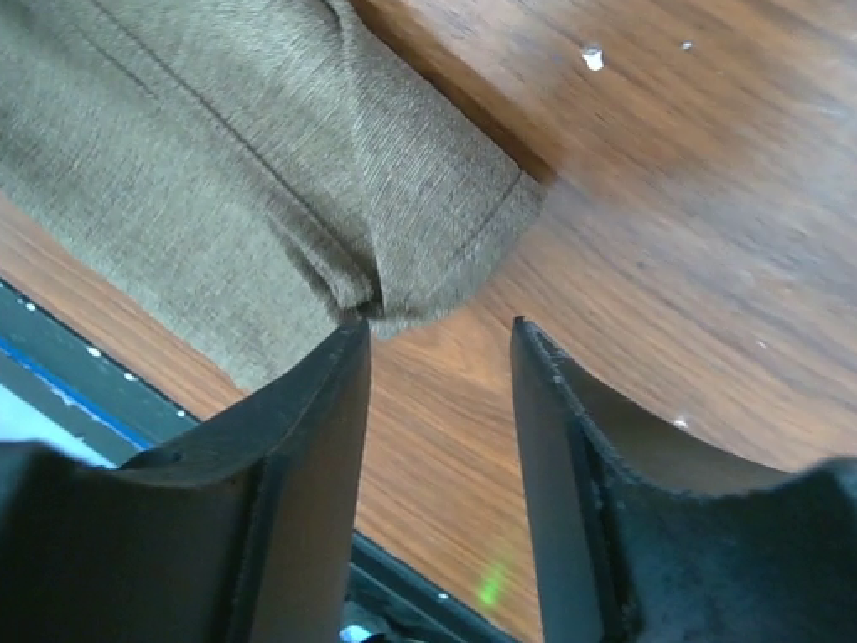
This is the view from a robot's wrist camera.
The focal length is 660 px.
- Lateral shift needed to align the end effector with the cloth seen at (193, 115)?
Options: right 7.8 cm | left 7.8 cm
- left 7.8 cm
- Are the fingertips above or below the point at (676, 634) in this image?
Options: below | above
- above
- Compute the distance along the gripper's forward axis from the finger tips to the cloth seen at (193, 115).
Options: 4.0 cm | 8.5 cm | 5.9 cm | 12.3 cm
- 8.5 cm
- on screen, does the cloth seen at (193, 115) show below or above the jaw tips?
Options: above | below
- above
